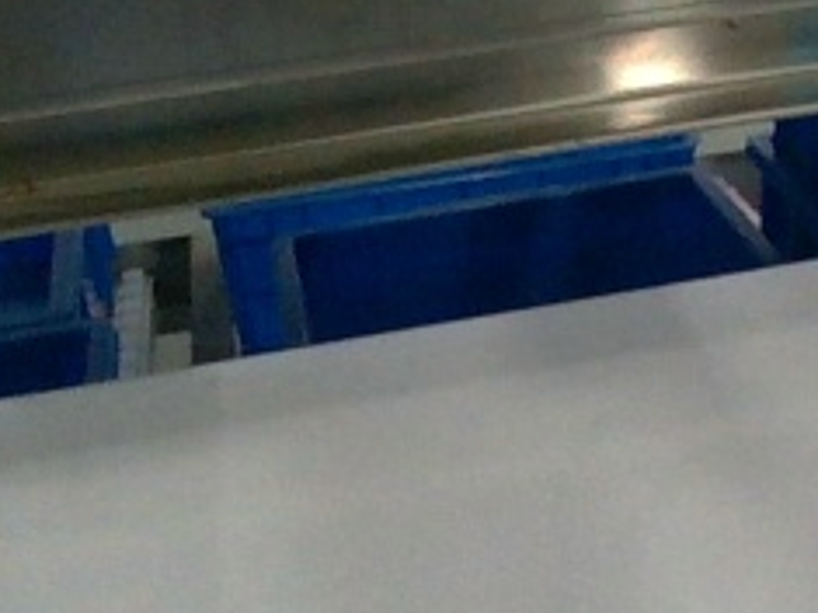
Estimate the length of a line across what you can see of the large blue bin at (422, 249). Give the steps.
Real size ≈ 36.7 cm
Endpoints: (228, 282), (726, 199)
Size in the image = √((726 − 228)² + (282 − 199)²) = 505 px
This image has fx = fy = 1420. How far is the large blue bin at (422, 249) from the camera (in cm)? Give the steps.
Distance = focal length × real size / size in the image = 1420 × 36.7 / 505 = 103.2 cm
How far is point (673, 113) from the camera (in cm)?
39.3
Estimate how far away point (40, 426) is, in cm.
43.0
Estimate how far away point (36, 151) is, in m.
0.356
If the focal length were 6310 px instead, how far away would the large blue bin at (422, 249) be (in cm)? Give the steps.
Distance = focal length × real size / size in the image = 6310 × 36.7 / 505 = 458.6 cm
